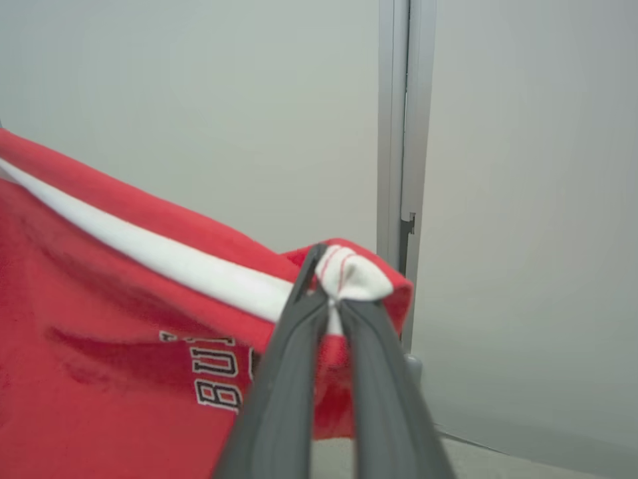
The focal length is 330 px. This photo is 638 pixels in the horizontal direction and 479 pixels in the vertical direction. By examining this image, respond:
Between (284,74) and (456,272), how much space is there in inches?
15.66

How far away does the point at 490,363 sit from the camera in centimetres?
52.2

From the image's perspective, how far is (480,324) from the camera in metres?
0.51

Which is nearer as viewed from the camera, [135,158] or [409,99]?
[409,99]

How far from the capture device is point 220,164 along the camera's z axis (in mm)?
593

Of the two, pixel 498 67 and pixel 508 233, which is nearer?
pixel 498 67

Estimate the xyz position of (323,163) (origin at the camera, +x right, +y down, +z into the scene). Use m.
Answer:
(0.007, -0.120, 0.513)

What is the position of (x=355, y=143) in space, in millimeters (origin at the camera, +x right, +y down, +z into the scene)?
(55, -144, 480)

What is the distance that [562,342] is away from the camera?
461 mm

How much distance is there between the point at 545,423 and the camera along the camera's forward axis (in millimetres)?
518

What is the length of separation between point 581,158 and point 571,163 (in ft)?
0.04

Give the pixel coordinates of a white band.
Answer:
(180,263)

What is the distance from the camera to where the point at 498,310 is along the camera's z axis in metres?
0.48

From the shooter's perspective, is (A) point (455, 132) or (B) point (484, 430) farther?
(B) point (484, 430)

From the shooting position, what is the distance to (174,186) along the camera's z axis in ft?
2.16

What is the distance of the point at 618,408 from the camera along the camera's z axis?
459 mm

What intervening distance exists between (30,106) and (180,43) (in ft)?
1.60

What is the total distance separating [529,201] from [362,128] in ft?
0.82
